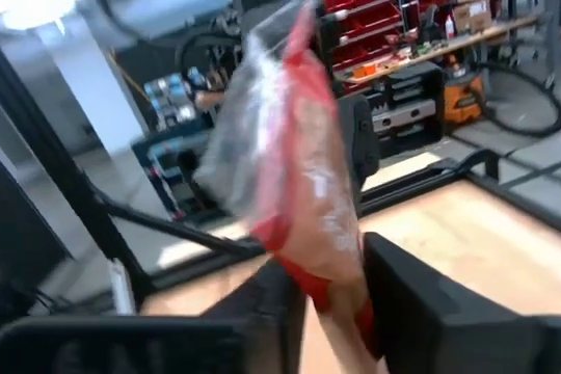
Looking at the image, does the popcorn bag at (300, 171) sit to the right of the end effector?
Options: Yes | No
No
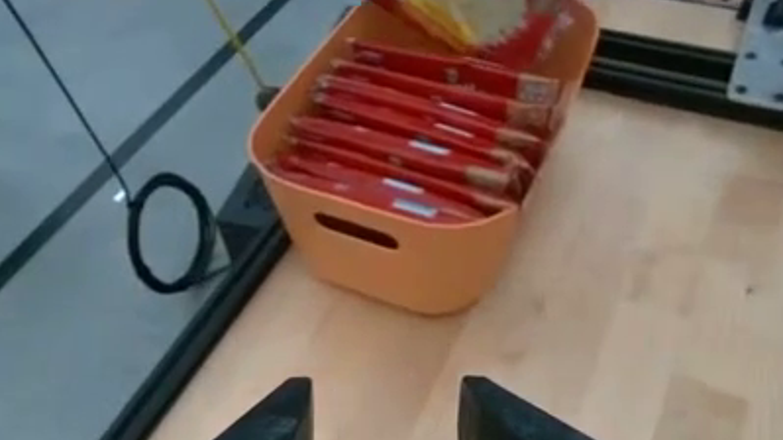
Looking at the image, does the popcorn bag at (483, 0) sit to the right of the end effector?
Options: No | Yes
Yes
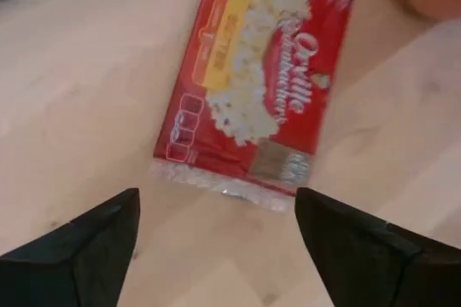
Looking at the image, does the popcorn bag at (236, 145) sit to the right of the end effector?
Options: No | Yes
Yes
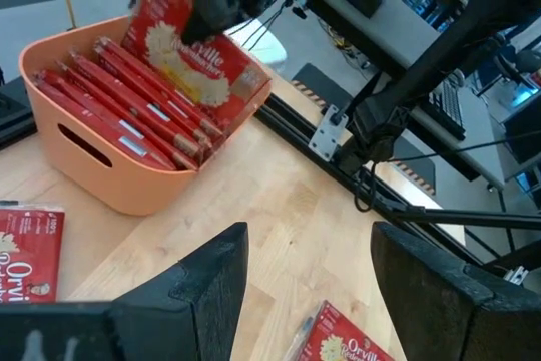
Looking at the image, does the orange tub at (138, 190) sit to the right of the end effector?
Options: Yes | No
No
